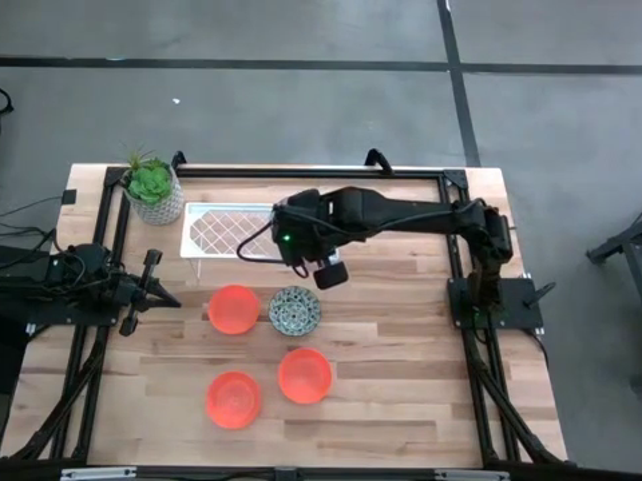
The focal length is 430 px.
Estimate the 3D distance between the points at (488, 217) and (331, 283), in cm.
29.3
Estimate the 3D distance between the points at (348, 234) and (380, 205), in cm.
6.8
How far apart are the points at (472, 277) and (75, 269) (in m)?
0.803
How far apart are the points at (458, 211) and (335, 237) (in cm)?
19.2
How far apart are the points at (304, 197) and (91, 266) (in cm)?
41.5
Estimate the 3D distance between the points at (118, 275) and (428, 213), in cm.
56.6
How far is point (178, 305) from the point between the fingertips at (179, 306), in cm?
0.7
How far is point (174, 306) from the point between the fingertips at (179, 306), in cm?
1.2
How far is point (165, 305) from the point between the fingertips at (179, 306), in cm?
3.0
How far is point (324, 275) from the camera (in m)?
0.799
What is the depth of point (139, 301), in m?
0.861
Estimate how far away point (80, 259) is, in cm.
78.4
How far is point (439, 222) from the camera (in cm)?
64.4
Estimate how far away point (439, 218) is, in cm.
64.6
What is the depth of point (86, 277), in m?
0.801
